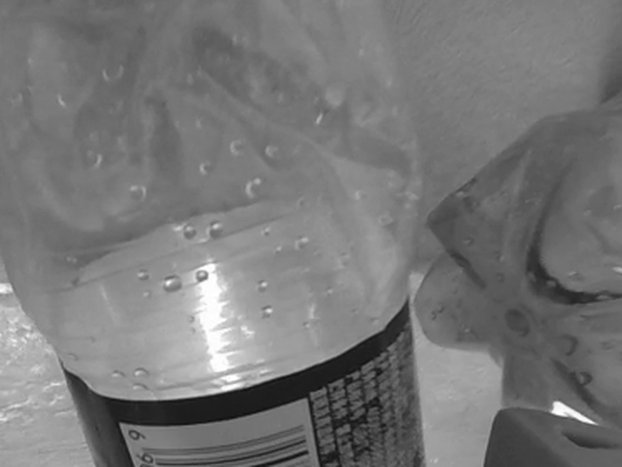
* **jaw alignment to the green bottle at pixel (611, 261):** Right 6.0 cm, up 2.0 cm
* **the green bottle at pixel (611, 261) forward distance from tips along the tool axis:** 1.7 cm
